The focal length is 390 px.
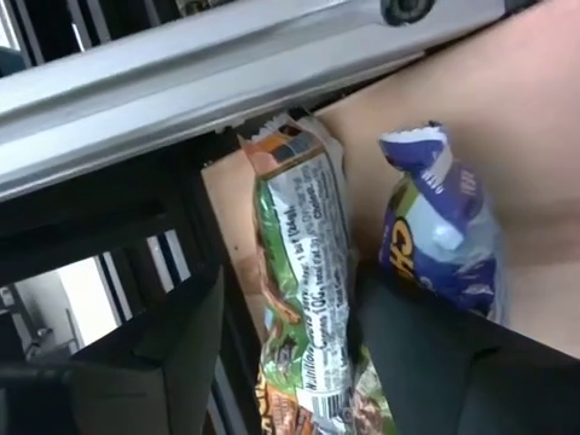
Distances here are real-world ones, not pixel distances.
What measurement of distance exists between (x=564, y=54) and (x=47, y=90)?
0.10 metres

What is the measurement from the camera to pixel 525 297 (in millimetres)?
93

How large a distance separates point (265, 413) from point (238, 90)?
10.7 centimetres

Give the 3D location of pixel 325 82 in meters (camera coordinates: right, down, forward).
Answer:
(0.008, -0.030, 0.089)

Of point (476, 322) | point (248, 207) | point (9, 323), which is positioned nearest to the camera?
point (476, 322)

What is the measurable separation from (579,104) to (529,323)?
4.8 cm

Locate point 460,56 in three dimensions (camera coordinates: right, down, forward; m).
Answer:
(0.037, -0.035, 0.088)

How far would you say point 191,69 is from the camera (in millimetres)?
82

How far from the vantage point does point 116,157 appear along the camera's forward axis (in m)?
0.09

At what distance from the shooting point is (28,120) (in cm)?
7.7

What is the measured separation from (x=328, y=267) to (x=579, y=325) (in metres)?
0.06

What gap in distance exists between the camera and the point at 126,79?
80 millimetres

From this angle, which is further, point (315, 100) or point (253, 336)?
point (253, 336)

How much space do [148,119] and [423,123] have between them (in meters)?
0.06

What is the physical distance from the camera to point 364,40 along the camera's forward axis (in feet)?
0.28

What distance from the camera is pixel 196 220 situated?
148 millimetres

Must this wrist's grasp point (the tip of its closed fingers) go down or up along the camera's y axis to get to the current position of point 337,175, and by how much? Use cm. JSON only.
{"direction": "up", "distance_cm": 2.9}

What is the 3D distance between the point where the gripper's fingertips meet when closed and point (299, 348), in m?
0.02

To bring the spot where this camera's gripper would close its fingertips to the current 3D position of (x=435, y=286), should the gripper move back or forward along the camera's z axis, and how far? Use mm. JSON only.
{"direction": "back", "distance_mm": 23}

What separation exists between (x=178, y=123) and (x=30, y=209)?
2.10 inches

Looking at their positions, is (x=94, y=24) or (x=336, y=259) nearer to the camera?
(x=336, y=259)

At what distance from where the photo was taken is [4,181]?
0.08 m

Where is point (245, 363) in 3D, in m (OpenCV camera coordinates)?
(-0.017, 0.056, 0.150)

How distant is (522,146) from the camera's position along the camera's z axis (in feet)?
0.28

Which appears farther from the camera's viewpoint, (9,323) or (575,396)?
(9,323)

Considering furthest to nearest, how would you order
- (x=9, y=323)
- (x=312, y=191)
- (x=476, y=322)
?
(x=9, y=323) → (x=312, y=191) → (x=476, y=322)

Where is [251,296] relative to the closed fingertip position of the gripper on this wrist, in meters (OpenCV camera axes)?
(-0.017, 0.012, 0.039)
